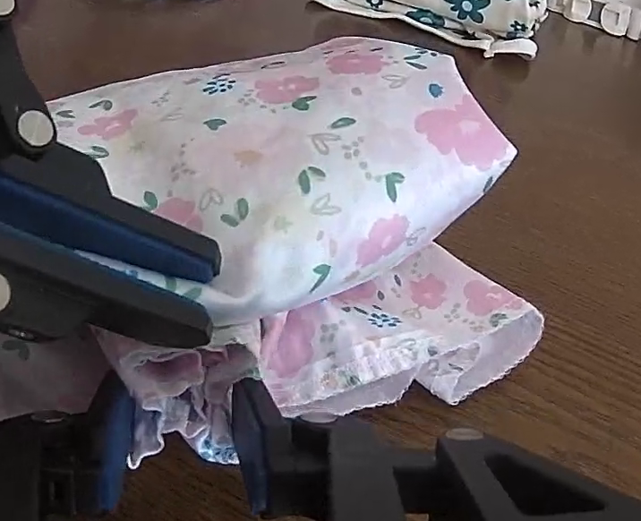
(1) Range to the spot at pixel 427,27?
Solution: 47.5 cm
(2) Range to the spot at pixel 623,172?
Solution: 34.0 cm
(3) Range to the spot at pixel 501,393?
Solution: 19.4 cm
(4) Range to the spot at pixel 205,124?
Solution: 16.7 cm
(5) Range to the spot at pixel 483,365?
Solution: 18.0 cm
